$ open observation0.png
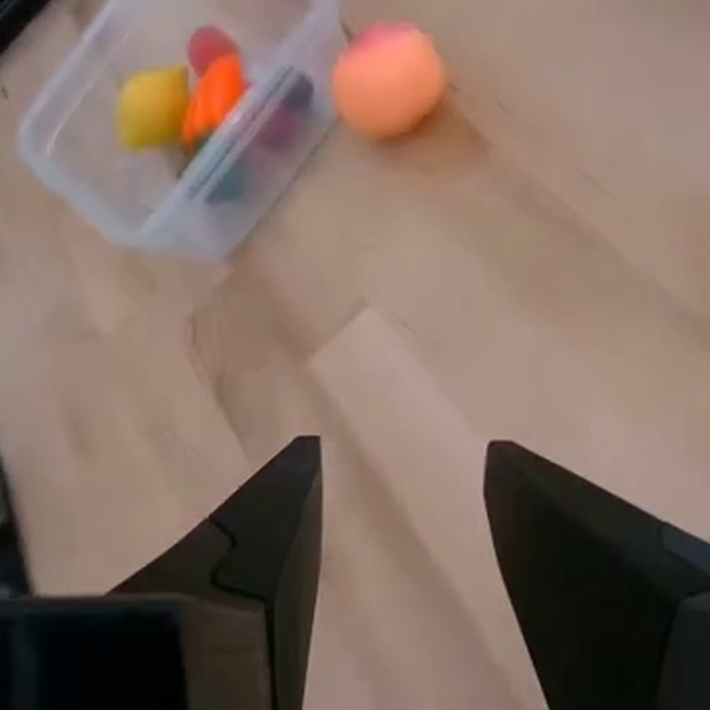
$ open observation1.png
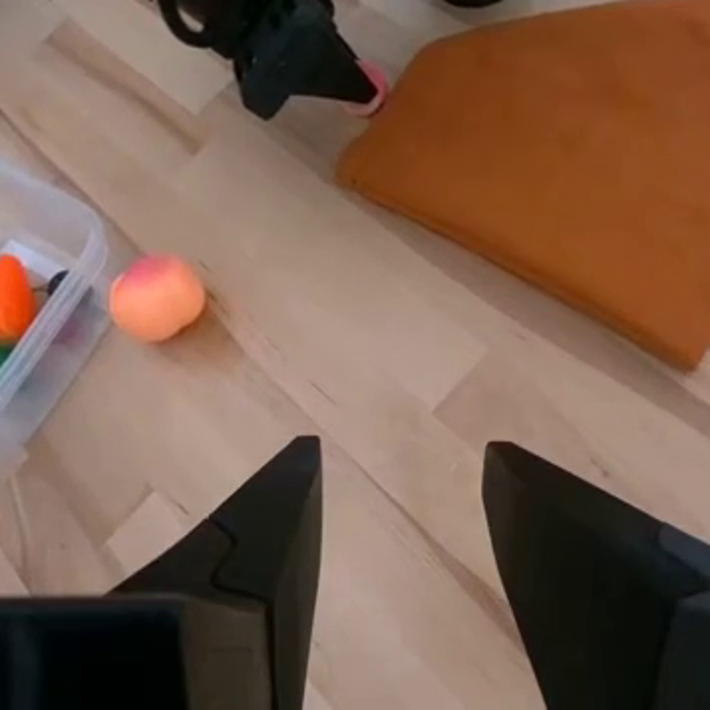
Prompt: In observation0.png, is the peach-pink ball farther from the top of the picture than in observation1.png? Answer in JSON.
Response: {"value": "no"}

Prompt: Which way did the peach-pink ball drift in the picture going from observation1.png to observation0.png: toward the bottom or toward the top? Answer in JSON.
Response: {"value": "toward the top"}

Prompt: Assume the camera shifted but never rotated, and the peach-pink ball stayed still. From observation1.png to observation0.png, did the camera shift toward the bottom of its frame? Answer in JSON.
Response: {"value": "yes"}

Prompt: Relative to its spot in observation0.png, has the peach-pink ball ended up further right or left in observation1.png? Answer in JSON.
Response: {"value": "left"}

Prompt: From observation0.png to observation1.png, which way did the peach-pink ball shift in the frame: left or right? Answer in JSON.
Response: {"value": "left"}

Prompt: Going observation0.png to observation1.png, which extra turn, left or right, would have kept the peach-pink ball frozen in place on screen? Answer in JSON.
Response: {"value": "left"}

